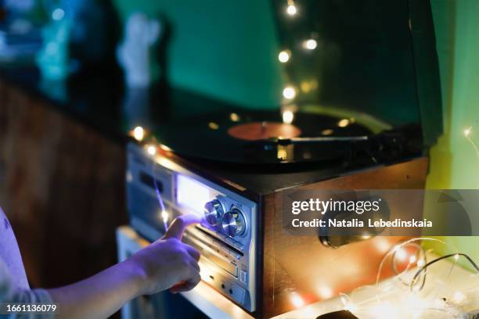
The blurred figurine at pixel (138, 49): how long (meters)? Format: JSON
Answer:
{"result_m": 0.15}
Work out how long the record player platter is. Use meters. Format: JSON
Answer:
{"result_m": 0.29}
Please work out how wide the blurred figurine at pixel (138, 49) is. Use meters. Format: JSON
Answer:
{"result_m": 0.07}
Measure how far the record player platter at pixel (262, 137) and the illuminated display panel at pixel (191, 194) are from each other. Use meters. Format: JSON
Answer:
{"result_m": 0.14}
